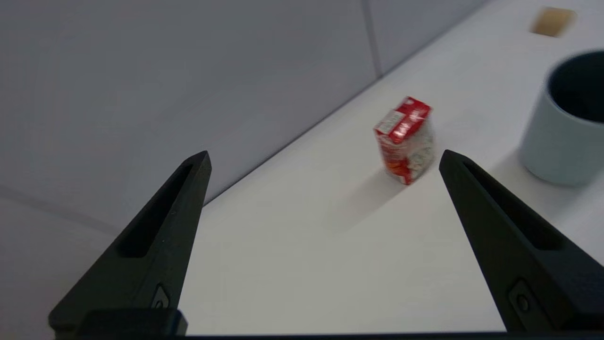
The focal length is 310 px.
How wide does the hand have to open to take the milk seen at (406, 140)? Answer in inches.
I'd put it at 2.5 inches.

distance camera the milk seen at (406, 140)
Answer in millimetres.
278 millimetres.

